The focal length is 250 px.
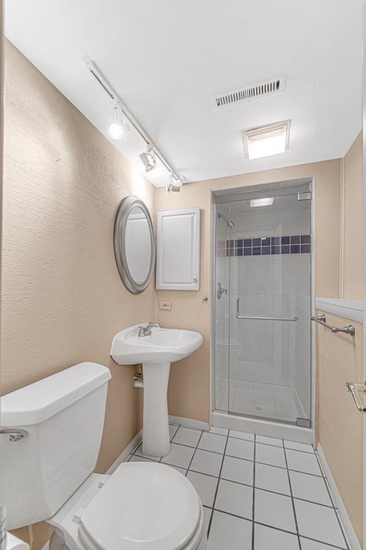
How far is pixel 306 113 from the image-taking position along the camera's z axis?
4.31ft

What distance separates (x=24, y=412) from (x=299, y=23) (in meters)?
1.62

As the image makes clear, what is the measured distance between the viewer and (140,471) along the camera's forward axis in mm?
1083

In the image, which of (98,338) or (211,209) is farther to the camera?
(211,209)

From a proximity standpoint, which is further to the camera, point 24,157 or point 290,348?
point 290,348

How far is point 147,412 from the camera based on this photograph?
1.72 metres

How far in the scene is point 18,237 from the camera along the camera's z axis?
97 centimetres

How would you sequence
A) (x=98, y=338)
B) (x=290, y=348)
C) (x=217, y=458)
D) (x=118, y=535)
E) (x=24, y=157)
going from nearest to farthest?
1. (x=118, y=535)
2. (x=24, y=157)
3. (x=98, y=338)
4. (x=217, y=458)
5. (x=290, y=348)

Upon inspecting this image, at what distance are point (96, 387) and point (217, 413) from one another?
4.45ft

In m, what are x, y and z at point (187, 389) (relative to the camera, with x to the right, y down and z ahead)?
(0.04, 0.96, 2.12)

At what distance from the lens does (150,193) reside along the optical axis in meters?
2.11

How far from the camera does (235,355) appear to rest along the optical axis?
7.36 feet

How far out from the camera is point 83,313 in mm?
1321

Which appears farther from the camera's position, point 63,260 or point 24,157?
point 63,260

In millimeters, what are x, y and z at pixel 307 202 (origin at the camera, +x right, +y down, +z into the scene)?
(964, -558, 1938)

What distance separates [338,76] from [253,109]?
371 mm

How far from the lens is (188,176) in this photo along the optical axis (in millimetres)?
2047

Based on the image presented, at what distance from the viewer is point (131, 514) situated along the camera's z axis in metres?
0.89

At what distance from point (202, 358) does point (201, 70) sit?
186cm

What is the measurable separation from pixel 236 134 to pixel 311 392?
1.87 metres

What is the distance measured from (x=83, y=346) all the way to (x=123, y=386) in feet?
1.83

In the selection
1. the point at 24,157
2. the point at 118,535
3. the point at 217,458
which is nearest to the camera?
the point at 118,535

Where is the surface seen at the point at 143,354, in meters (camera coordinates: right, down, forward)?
(-0.24, 0.49, 1.53)
